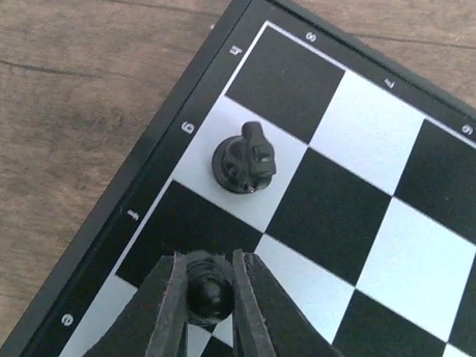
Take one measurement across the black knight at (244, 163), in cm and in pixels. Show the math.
Real span: about 1.8 cm
Opposite edges: (230, 137), (259, 190)
Apparent span = sqrt((259 - 230)^2 + (190 - 137)^2) = 60 px
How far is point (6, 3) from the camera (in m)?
0.149
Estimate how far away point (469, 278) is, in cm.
12.5
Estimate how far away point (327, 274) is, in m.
0.120
